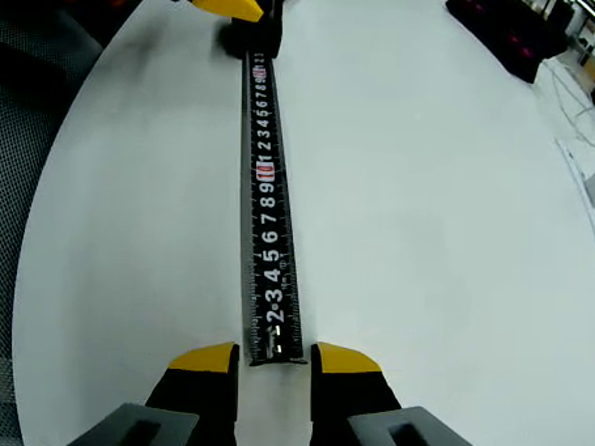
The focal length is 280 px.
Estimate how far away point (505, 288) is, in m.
0.14
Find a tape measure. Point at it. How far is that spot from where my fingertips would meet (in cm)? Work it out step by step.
Where the fingertips would meet: at (282, 335), depth ≈ 12.5 cm
Tape measure: at (270, 283), depth ≈ 13.0 cm
Forward = object depth - fingertip depth = 13.0 - 12.5 = 0.5 cm
Right of the fingertips ≈ -0.6 cm
Down from the fingertips ≈ -2.6 cm
Straight-line distance = √(forward² + right² + down²) = √(0.5² + (-0.6)² + (-2.6)²) = 2.7 cm
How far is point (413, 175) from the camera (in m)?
0.17
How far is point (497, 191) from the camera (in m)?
0.17
